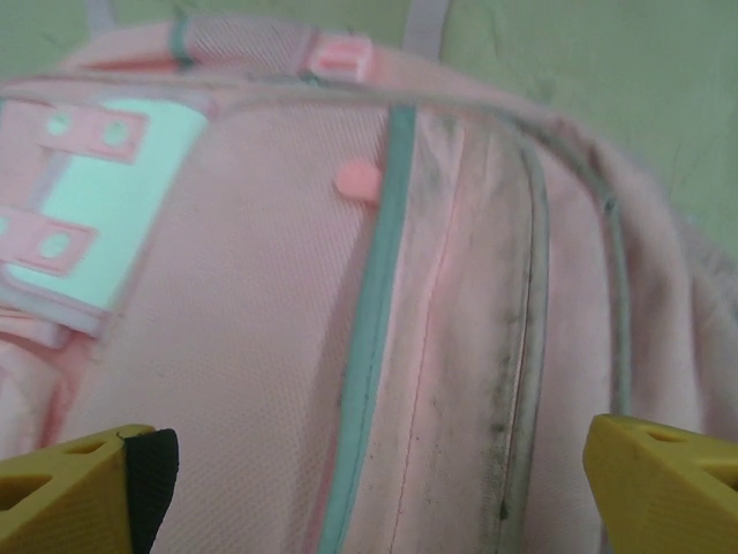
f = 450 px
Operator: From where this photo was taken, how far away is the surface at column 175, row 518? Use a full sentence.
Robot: From where the picture was taken, the surface at column 175, row 518 is about 137 mm away.
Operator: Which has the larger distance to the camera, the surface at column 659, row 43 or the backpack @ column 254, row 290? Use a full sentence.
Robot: Of the surface at column 659, row 43 and the backpack @ column 254, row 290, the one with the larger depth is the surface at column 659, row 43.
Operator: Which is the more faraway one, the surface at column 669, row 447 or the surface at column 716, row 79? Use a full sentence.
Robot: Between the surface at column 716, row 79 and the surface at column 669, row 447, the one that lies farther from the camera is the surface at column 716, row 79.
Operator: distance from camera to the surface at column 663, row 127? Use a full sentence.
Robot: Relative to the camera, the surface at column 663, row 127 sits at a depth of 242 mm.
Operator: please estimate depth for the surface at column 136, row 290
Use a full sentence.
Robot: Along the camera's viewing axis, the surface at column 136, row 290 is 174 mm out.
